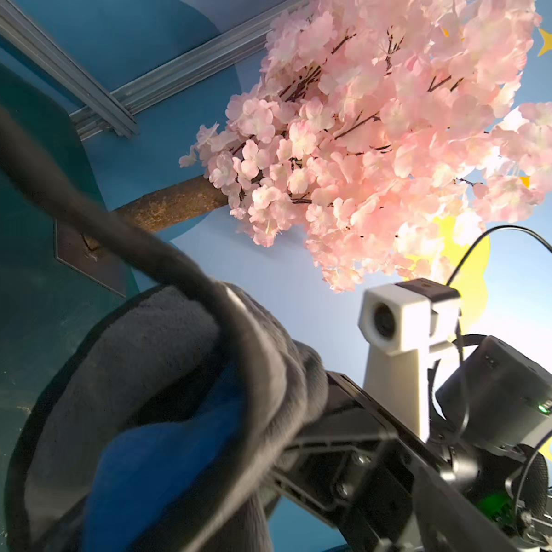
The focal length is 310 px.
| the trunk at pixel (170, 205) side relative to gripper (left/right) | left |
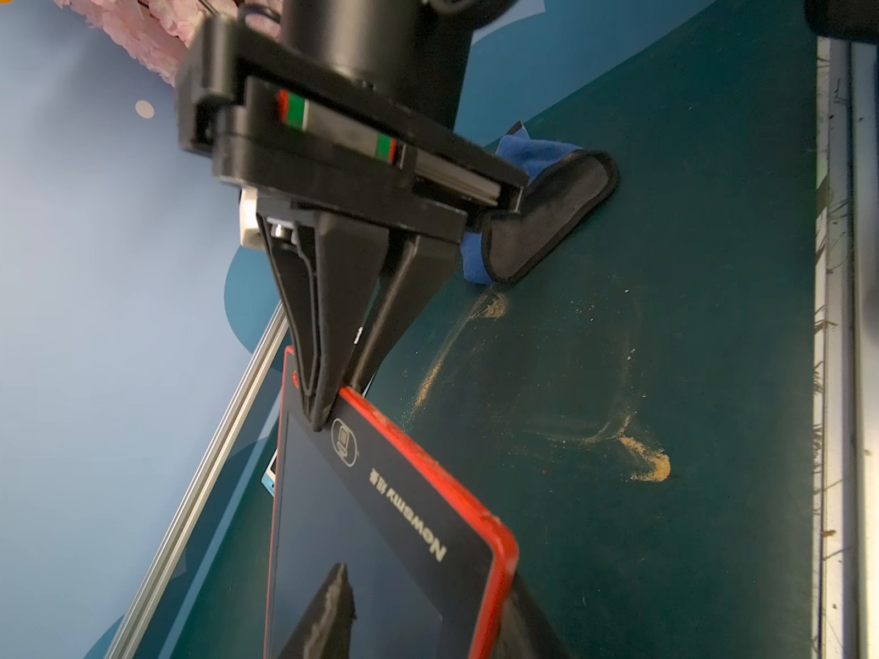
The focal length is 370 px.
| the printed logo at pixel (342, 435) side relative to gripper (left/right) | left |
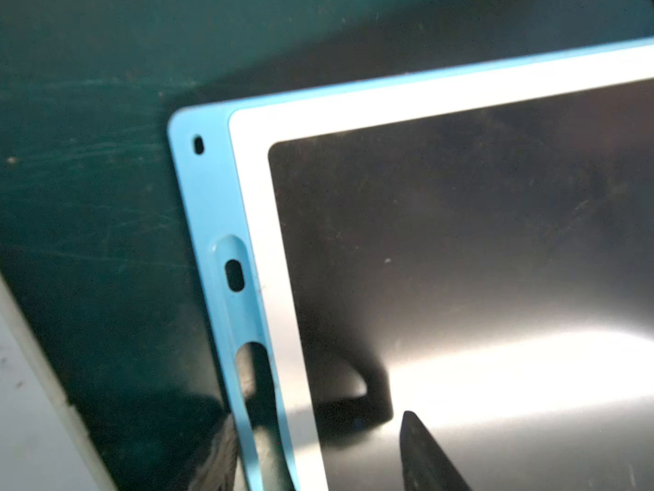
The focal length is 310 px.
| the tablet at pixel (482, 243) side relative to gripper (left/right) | right |
